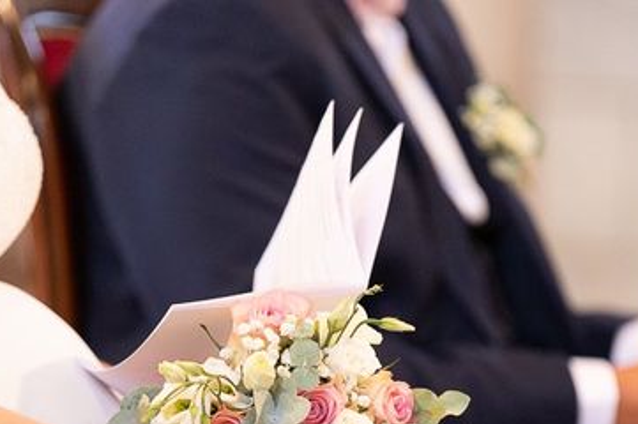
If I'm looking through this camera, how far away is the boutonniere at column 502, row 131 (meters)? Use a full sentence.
The boutonniere at column 502, row 131 is at a depth of 2.442 meters.

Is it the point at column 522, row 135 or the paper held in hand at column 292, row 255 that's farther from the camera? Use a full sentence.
Between the point at column 522, row 135 and the paper held in hand at column 292, row 255, the one lying at greater depth is the point at column 522, row 135.

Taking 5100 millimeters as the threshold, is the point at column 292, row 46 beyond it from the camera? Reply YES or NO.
NO

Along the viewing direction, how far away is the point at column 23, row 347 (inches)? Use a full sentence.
The point at column 23, row 347 lies at roughly 71.7 inches from the camera.

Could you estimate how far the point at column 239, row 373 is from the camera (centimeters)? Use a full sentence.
The point at column 239, row 373 sits 160.3 centimeters from the camera.

